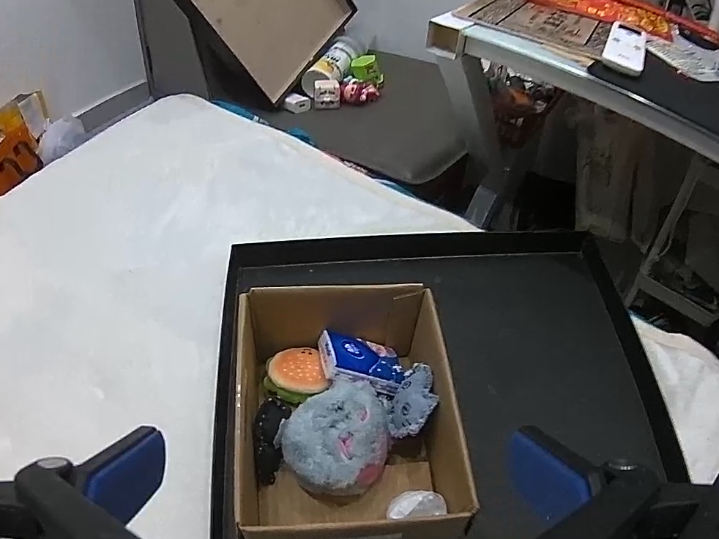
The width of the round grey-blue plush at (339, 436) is 8.4 cm.
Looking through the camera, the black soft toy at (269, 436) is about 40.2 cm away.
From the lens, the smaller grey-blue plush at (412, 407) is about 40.5 cm away.
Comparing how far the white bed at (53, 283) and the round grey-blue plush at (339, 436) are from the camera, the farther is the white bed.
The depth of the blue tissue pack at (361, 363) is 44.1 cm.
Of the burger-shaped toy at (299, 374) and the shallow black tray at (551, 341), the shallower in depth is the burger-shaped toy.
